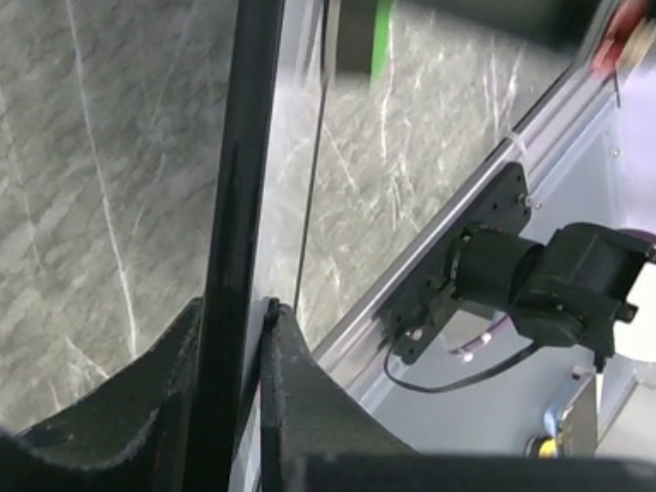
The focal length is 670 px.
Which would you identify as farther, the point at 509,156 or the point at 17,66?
the point at 509,156

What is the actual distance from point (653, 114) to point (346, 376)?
448mm

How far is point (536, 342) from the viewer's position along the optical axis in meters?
0.51

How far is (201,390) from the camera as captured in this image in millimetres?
94

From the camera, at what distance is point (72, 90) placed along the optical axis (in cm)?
30.8

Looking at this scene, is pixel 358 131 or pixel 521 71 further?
pixel 521 71

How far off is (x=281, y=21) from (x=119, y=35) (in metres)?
0.26

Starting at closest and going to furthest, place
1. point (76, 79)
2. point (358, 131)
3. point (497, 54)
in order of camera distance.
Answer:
point (76, 79) → point (358, 131) → point (497, 54)

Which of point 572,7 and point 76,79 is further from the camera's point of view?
point 76,79

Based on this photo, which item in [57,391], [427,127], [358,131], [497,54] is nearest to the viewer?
[57,391]

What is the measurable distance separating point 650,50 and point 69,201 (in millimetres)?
254

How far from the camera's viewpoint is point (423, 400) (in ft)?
1.99

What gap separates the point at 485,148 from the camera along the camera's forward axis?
1.905ft

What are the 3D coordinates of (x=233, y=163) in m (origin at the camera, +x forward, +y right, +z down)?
(0.089, -0.013, -0.011)

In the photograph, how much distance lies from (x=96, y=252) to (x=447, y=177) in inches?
12.09

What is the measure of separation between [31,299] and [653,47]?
28.0 centimetres

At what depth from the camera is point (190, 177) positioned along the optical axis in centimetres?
37.0

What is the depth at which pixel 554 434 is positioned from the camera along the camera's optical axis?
0.81 metres

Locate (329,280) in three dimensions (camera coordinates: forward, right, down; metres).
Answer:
(0.478, 0.000, 0.024)

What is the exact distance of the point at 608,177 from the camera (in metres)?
0.77

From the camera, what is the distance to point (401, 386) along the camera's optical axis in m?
0.52

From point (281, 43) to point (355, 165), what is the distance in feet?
1.24

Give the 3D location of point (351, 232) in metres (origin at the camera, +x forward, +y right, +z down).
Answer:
(0.482, 0.016, -0.010)
